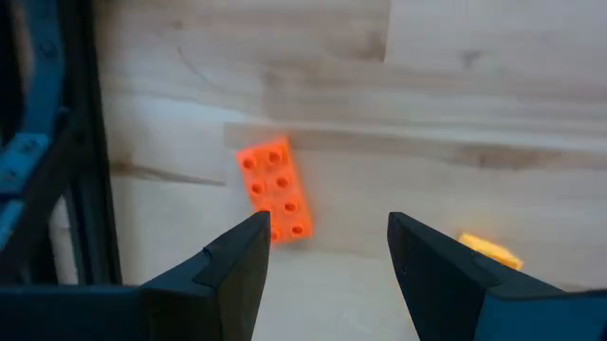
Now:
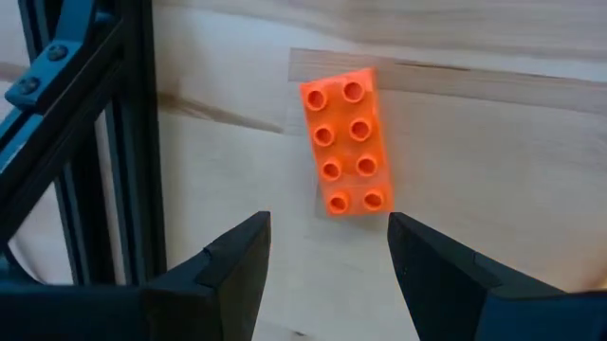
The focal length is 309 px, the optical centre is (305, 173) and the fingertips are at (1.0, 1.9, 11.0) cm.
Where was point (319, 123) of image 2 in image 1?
[252, 180]
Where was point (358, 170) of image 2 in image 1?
[284, 210]
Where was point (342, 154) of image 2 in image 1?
[272, 200]
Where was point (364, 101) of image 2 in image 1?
[283, 164]
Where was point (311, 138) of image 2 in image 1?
[248, 190]
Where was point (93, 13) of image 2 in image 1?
[56, 110]
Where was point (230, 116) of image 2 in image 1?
[177, 176]
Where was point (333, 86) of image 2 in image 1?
[260, 155]
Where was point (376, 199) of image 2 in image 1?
[299, 229]
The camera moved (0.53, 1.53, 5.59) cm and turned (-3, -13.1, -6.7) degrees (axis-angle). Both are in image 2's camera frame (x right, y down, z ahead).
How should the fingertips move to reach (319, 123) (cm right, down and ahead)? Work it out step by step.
Same point in image 1: (252, 180)
Lens distortion: small
With the camera's turn undone = (252, 180) rotated by (3, 13.1, 6.7) degrees = (324, 162)
Disparity in y = 162 - 123 = 39 px
Pixels from centre = 162 - 173 = -11 px
Depth = (focal length · move down - pixels from centre · move ahead) / disparity = (309 · 1.53 - (-11) · 5.59) / 39 = (472.77 - (-61.49)) / 39 = 534.26 / 39 = 13.7 cm
Right of the camera = (x - centre x) · depth / focal length = (319 - 305) · 13.7 / 309 = 0.6 cm
Down from the camera = (y - centre y) · depth / focal length = (123 - 173) · 13.7 / 309 = -2.2 cm
Offset = (right, down, depth) - fingertips = (0.6, -2.2, 13.7) - (1.0, 1.9, 11.0) = (-0.4, -4.1, 2.7) cm
Between the fingers? no
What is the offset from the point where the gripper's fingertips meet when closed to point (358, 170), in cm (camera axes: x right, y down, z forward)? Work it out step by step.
Same point in image 1: (284, 210)
Lens distortion: small
With the camera's turn undone = (284, 210) rotated by (3, 13.1, 6.7) degrees = (352, 195)
Disparity in y = 195 - 170 = 25 px
Pixels from centre = 195 - 173 = 22 px
Depth = (focal length · move down - pixels from centre · move ahead) / disparity = (309 · 1.53 - 22 · 5.59) / 25 = (472.77 - 122.98) / 25 = 349.79 / 25 = 14.0 cm
Right of the camera = (x - centre x) · depth / focal length = (358 - 305) · 14.0 / 309 = 2.4 cm
Down from the camera = (y - centre y) · depth / focal length = (170 - 173) · 14.0 / 309 = -0.1 cm
Offset = (right, down, depth) - fingertips = (2.4, -0.1, 14.0) - (1.0, 1.9, 11.0) = (1.4, -2.0, 3.0) cm
Between the fingers? no
